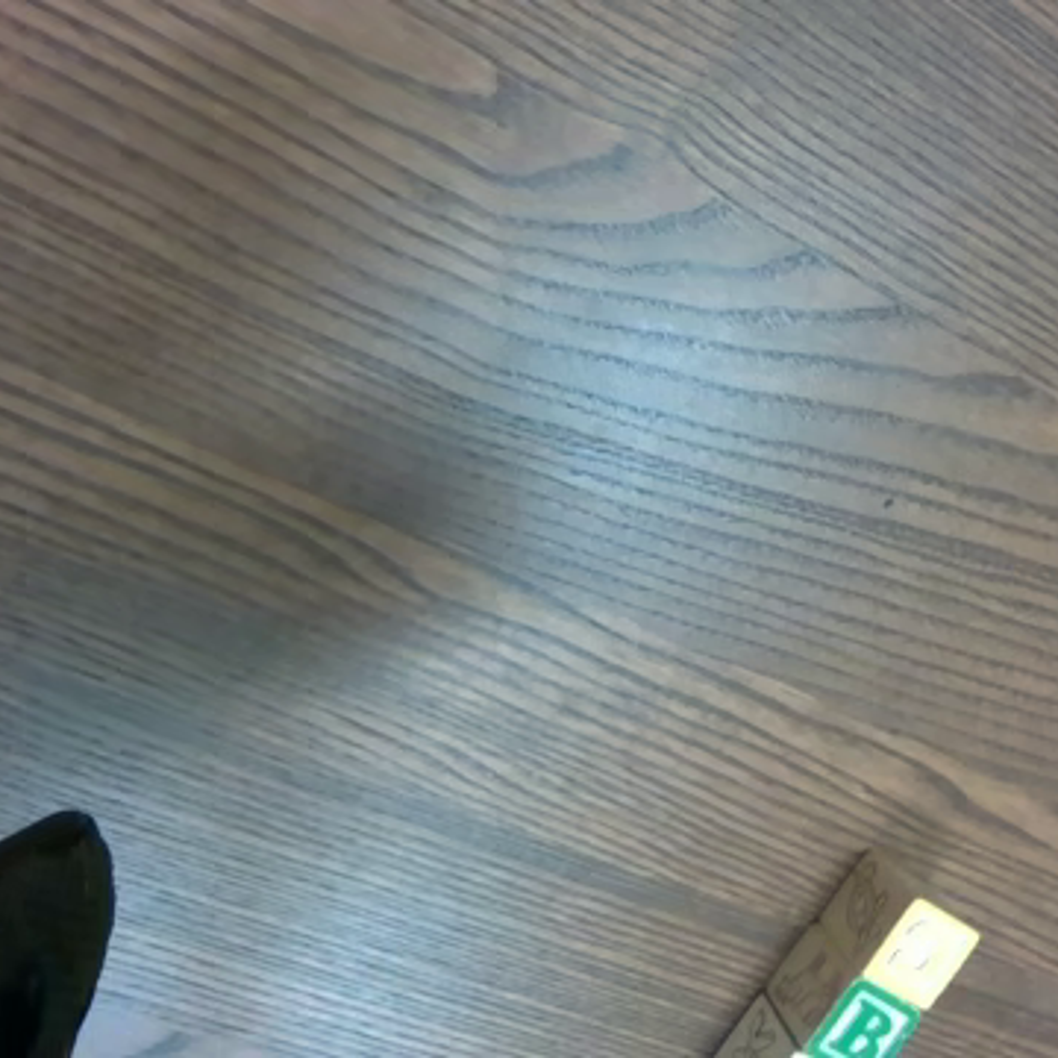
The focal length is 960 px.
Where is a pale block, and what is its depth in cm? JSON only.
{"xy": [921, 956], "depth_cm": 29.4}
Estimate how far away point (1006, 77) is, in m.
0.279
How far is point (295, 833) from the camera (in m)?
0.273
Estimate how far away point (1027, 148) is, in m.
0.284
